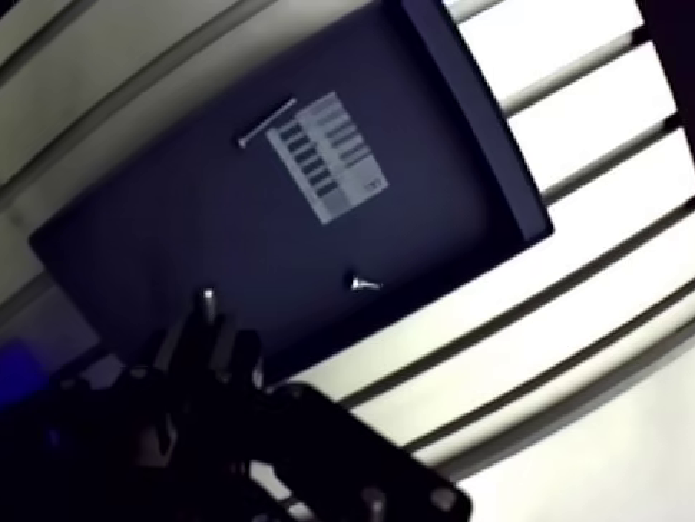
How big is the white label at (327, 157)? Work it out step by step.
Actual size ≈ 4.9 cm
Opposite edges: (300, 112), (356, 205)
Apparent size = sqrt((356 - 300)^2 + (205 - 112)^2) = 109 px
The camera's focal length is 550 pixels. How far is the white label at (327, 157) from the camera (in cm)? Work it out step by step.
Distance from the camera = focal length * actual size / apparent size = 550 * 4.9 / 109 = 24.7 cm
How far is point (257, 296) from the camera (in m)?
0.27
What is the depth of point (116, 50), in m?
0.23
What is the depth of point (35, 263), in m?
0.27
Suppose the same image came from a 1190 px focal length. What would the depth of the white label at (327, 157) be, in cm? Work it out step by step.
Distance from the camera = focal length * actual size / apparent size = 1190 * 4.9 / 109 = 53.5 cm
